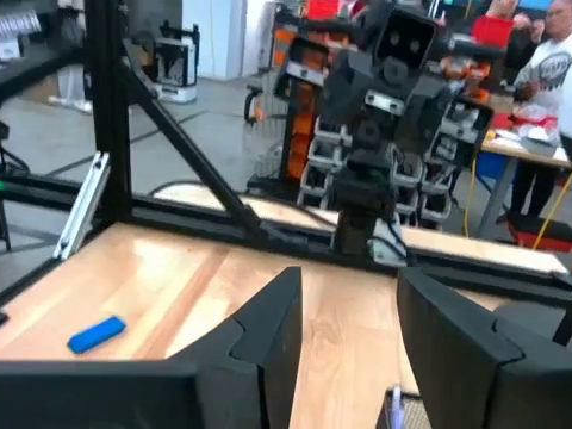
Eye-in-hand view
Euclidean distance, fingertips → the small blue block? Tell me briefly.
Close to 14.1 in.
